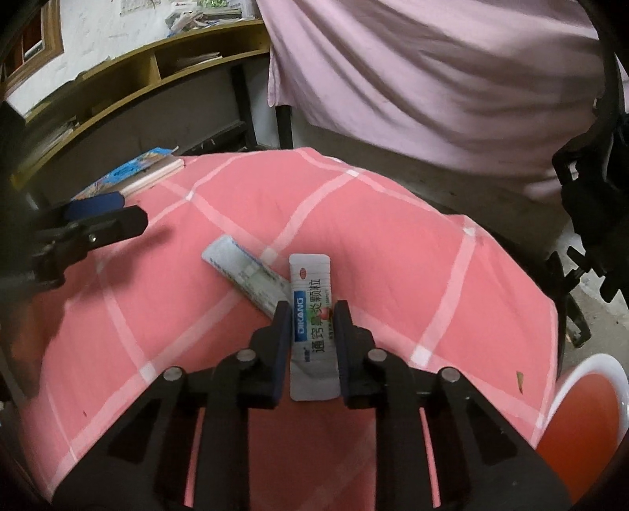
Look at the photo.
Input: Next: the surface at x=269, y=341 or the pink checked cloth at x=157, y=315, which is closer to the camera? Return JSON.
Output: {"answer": "surface at x=269, y=341"}
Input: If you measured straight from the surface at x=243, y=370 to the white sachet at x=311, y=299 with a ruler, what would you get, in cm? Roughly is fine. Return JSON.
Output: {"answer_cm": 6}
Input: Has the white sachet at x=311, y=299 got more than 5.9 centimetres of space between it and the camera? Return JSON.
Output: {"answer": true}
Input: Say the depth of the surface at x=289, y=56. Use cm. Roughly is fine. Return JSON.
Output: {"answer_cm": 65}
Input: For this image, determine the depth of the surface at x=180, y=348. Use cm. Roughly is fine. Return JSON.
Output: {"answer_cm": 11}
